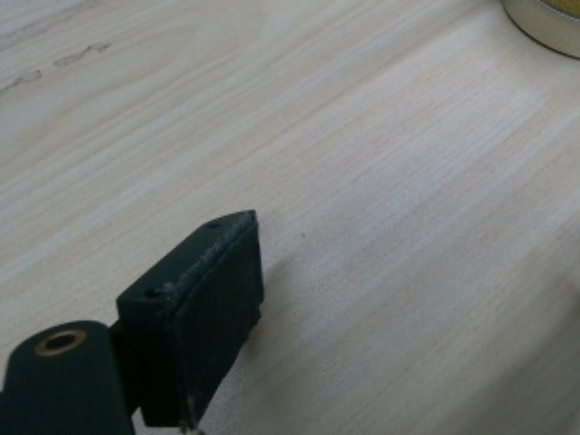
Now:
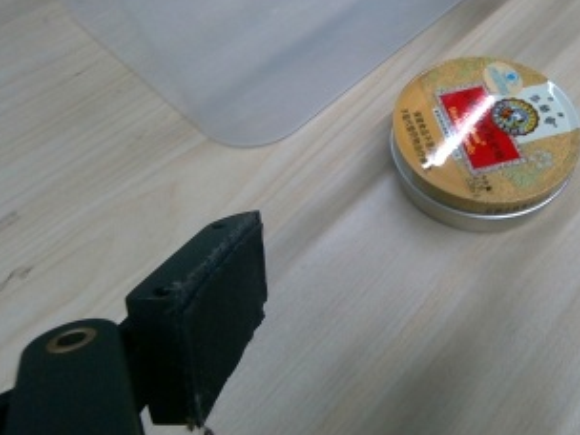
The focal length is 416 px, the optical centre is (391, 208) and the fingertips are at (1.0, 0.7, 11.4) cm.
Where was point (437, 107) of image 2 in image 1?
out of view
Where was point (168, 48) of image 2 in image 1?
out of view
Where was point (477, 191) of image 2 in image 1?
out of view
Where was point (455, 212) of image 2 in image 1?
[577, 23]
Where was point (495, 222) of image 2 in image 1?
out of view
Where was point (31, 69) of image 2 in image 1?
out of view
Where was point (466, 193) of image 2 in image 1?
out of view
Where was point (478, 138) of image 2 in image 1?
out of view
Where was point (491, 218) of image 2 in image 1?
out of view
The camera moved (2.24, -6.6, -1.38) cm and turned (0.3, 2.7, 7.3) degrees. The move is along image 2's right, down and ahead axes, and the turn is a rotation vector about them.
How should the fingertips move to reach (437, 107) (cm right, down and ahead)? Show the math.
Match in image 1: out of view, so can't triangulate
Depth by eye ≈ 15.8 cm
Right of the camera = (x − centre x) × depth ÷ focal length = (437 − 391) × 15.8 ÷ 416 = 1.7 cm
Down from the camera = (y − centre y) × depth ÷ focal length = (107 − 208) × 15.8 ÷ 416 = -3.8 cm
From the fingertips = (right, down, depth) − fingertips = (1.7, -3.8, 15.8) − (1.0, 0.7, 11.4) = (0.7, -4.5, 4.4) cm
Between the fingers? no
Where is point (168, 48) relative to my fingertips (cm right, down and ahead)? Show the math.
Match in image 1: out of view, so can't triangulate
Depth by eye ≈ 21.1 cm
Right of the camera = (x − centre x) × depth ÷ focal length = (168 − 391) × 21.1 ÷ 416 = -11.3 cm
Down from the camera = (y − centre y) × depth ÷ focal length = (48 − 208) × 21.1 ÷ 416 = -8.1 cm
From the fingertips = (right, down, depth) − fingertips = (-11.3, -8.1, 21.1) − (1.0, 0.7, 11.4) = (-12.3, -8.8, 9.7) cm
Between the fingers? no
